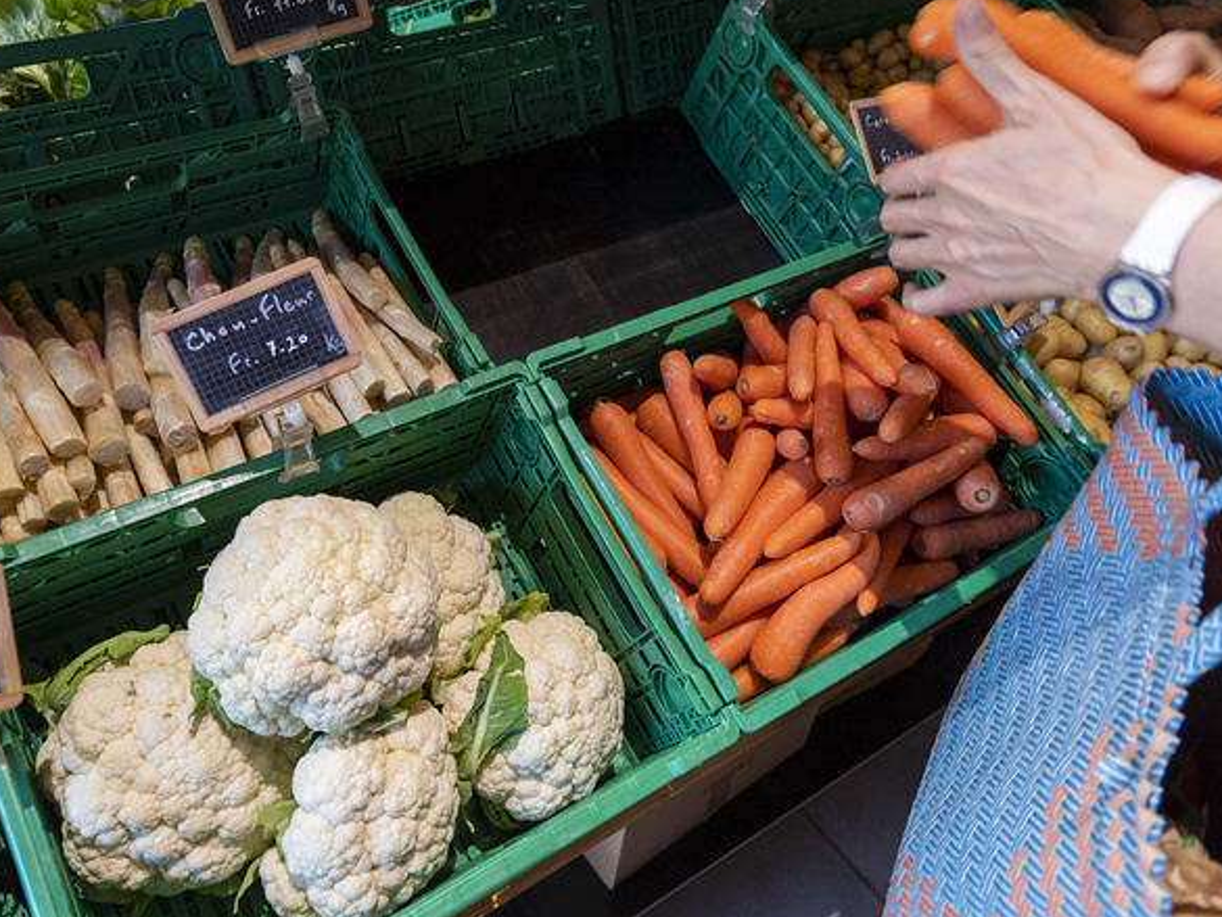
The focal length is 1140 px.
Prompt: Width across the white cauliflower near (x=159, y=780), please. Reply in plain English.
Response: Probably around 16.4 centimetres.

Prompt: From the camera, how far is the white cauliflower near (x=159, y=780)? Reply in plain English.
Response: Somewhere near 74.1 centimetres.

